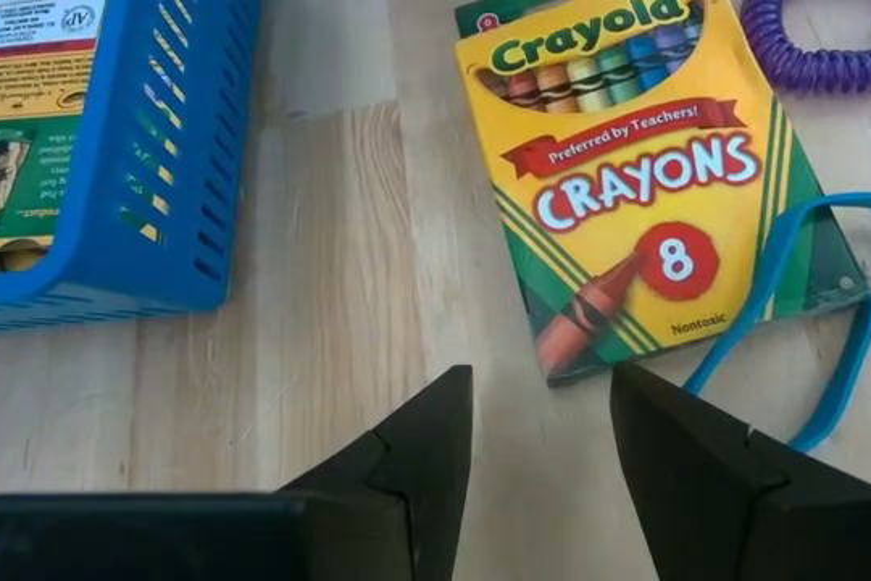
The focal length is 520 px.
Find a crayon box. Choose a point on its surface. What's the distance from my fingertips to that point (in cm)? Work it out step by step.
Where the fingertips would meet: pixel (548, 386), depth ≈ 11.0 cm
Crayon box: pixel (649, 167), depth ≈ 12.2 cm
Ahead = object depth − fingertip depth = 12.2 − 11.0 = 1.2 cm
Right of the fingertips ≈ 2.5 cm
Down from the fingertips ≈ -4.9 cm
Total distance = √(ahead² + right² + down²) = √(1.2² + 2.5² + (-4.9)²) = 5.6 cm
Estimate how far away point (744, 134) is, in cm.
12.1
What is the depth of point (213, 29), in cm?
13.0
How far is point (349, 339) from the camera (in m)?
0.132
